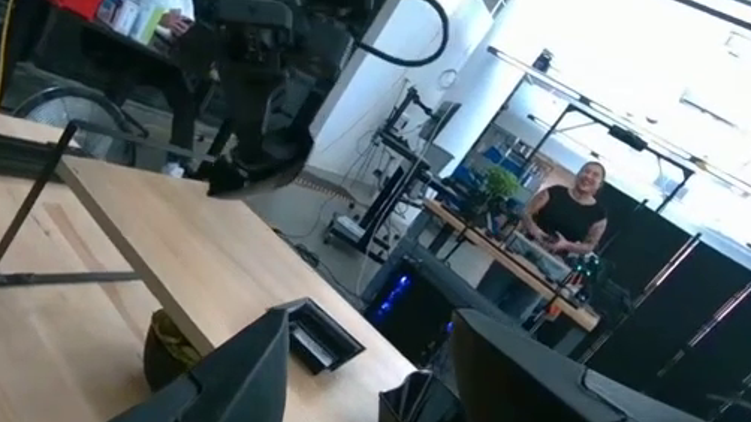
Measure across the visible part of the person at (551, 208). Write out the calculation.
Physical span ≈ 50.6 cm
Edge pixels: (524, 210), (601, 207)
Span in pixels = sqrt((601 - 524)^2 + (210 - 207)^2) = 77 px
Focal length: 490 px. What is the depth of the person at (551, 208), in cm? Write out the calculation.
Depth = focal length * physical span / span in pixels = 490 * 50.6 / 77 = 322.0 cm
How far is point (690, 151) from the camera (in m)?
4.015
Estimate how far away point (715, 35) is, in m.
3.801
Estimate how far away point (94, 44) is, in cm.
279.3
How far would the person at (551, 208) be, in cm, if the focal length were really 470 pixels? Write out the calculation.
Depth = focal length * physical span / span in pixels = 470 * 50.6 / 77 = 308.9 cm
